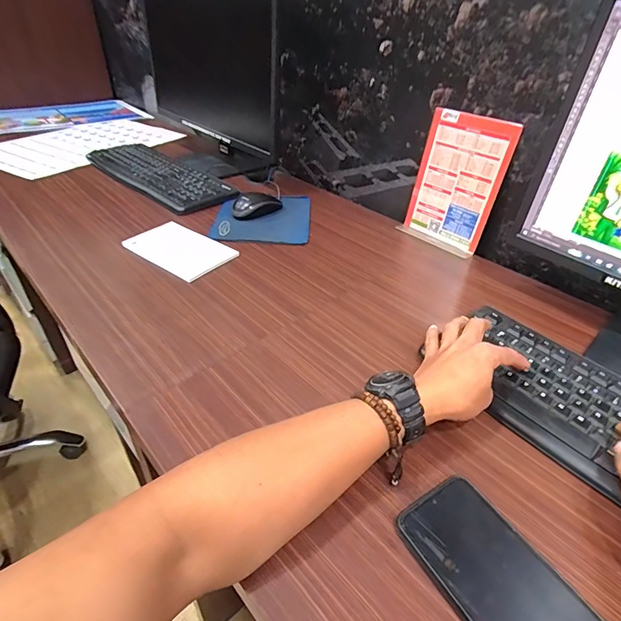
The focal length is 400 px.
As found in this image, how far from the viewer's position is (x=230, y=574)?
27.5cm

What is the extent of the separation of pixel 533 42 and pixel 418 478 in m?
0.596

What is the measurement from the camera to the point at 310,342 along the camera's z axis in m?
0.506

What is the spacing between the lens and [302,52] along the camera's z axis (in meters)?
0.865

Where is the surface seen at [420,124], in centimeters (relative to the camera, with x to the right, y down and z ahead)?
(19.8, -33.5, 71.3)

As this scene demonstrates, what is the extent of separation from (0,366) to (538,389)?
3.460 ft

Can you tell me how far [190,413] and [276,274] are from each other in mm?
296

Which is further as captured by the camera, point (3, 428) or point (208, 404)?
point (3, 428)

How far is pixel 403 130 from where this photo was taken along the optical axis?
2.444 ft

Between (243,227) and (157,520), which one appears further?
(243,227)

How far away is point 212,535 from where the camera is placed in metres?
0.264

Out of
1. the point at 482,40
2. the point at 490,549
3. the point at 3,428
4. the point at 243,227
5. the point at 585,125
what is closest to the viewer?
the point at 490,549

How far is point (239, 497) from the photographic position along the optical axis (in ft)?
0.899

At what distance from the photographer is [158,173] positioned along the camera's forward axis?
902 mm

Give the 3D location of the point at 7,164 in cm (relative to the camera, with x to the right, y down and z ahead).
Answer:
(-81.3, -39.2, 106.3)

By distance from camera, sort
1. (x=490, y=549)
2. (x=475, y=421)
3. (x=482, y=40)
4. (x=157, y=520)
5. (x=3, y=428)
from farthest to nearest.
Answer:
(x=3, y=428) → (x=482, y=40) → (x=475, y=421) → (x=490, y=549) → (x=157, y=520)

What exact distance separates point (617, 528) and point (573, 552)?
0.165ft

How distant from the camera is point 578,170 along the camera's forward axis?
1.570ft

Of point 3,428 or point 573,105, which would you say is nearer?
point 573,105

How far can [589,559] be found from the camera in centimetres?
32.0

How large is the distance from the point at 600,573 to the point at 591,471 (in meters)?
0.083

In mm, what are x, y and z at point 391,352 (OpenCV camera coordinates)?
(106, 55, 518)

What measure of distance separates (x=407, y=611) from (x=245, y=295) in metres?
0.441
